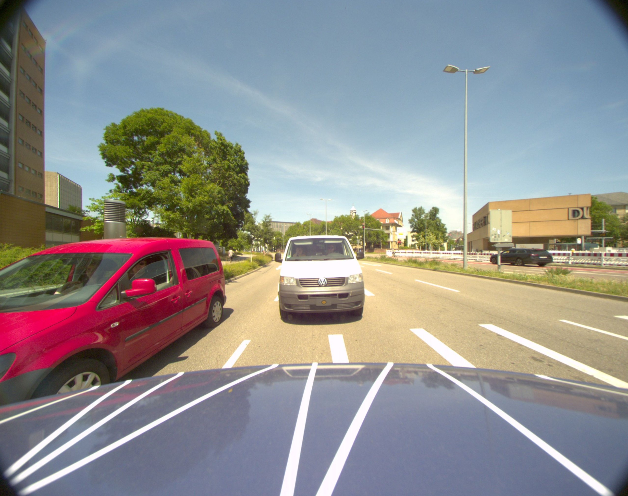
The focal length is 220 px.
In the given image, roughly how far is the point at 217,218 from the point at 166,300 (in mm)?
25463

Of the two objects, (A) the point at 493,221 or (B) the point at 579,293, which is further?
(A) the point at 493,221

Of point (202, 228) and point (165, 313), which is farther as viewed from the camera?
point (202, 228)

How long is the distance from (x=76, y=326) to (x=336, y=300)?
343 centimetres

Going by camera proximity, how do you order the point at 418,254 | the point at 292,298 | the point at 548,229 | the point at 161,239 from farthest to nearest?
1. the point at 418,254
2. the point at 161,239
3. the point at 548,229
4. the point at 292,298

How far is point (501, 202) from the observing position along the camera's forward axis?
28803 millimetres

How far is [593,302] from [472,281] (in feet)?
14.2

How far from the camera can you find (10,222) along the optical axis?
1453cm

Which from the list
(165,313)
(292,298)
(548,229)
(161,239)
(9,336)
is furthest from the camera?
(161,239)

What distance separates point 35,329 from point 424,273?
1506 centimetres

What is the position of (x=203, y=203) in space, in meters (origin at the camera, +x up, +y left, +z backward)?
(1.70, 4.24, -8.59)

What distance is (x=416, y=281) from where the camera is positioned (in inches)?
421

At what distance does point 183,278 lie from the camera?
12.5 ft

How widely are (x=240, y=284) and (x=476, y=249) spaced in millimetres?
39717

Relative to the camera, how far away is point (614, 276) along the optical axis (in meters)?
11.5

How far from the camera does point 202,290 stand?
409 centimetres

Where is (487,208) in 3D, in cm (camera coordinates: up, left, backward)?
(548, -2400, -3091)

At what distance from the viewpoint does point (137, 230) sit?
32.5 m

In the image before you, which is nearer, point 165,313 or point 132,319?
point 132,319

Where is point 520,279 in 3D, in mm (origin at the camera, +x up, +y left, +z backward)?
(-1279, -8380, -8988)

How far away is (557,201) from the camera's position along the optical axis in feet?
86.6

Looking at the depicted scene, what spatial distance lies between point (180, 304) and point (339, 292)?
8.88 ft

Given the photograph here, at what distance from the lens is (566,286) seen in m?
7.42
